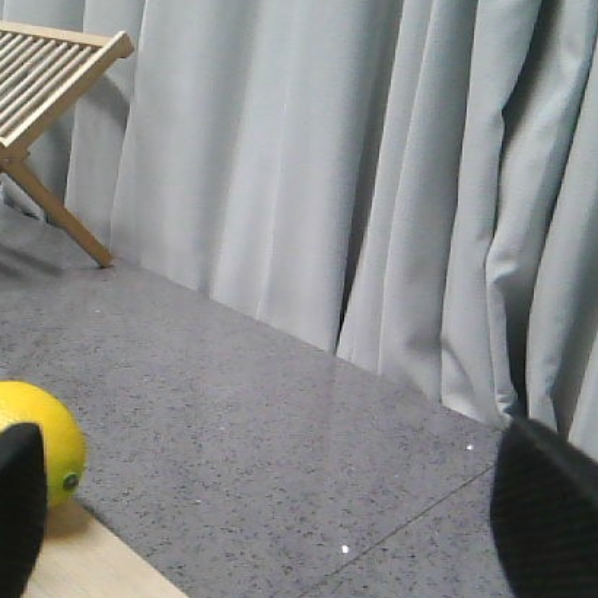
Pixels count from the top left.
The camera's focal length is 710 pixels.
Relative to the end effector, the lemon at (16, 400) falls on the left.
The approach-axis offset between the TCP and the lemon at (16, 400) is 223 millimetres.
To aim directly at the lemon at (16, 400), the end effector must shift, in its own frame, down.
